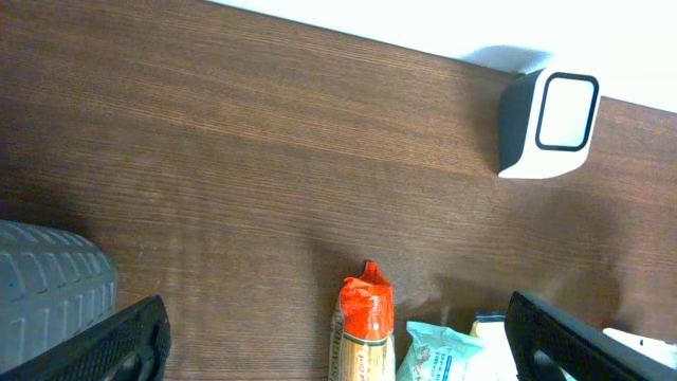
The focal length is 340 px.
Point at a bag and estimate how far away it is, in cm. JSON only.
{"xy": [363, 322], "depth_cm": 33.2}
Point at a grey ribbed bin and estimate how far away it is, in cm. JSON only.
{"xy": [57, 271], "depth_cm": 23.1}
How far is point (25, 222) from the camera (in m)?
0.330
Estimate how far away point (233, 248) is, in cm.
36.9
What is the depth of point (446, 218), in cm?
42.8
